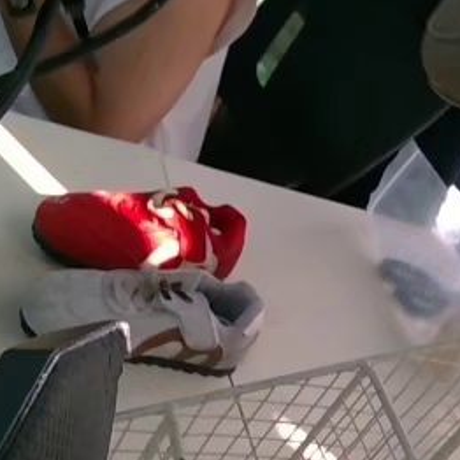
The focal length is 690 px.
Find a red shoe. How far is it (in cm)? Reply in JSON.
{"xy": [100, 229], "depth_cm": 51.5}
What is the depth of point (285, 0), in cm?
111.2
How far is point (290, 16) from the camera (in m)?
1.103
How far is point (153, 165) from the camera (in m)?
0.716
